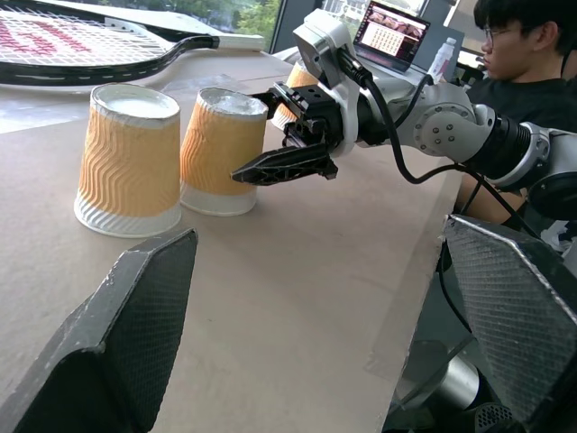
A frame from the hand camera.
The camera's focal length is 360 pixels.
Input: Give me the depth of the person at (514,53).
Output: approximately 86.5 cm
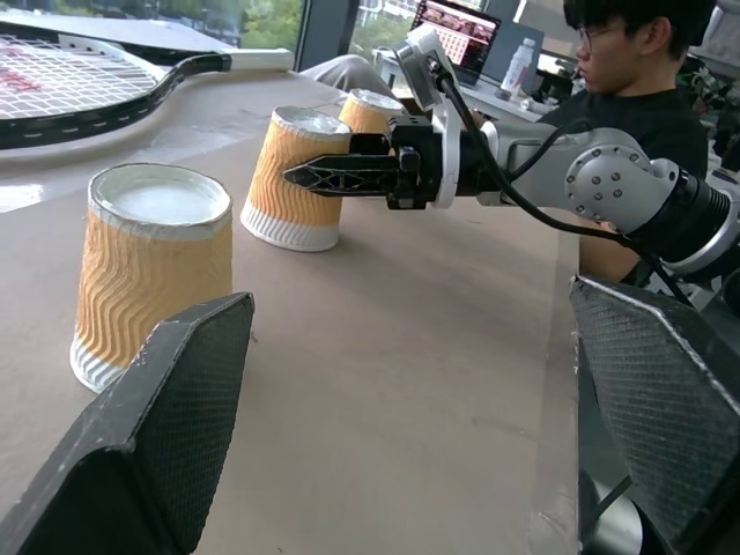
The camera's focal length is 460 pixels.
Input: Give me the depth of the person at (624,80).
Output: approximately 88.4 cm
